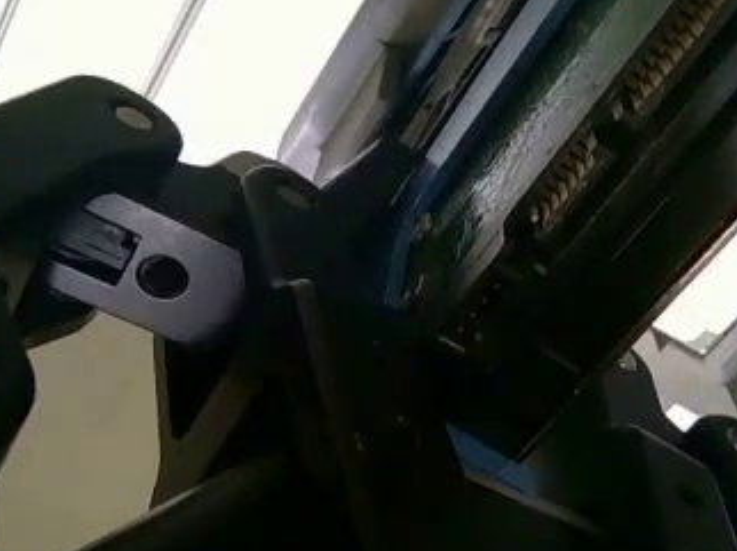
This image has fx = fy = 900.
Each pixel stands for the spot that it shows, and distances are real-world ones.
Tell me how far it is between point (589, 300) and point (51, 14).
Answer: 18.4 cm.
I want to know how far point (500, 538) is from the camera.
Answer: 8.3 cm.
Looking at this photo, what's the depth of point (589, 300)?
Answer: 10.0 cm.
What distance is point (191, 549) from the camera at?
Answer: 7.0 cm.
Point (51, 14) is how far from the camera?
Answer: 23.3 cm.
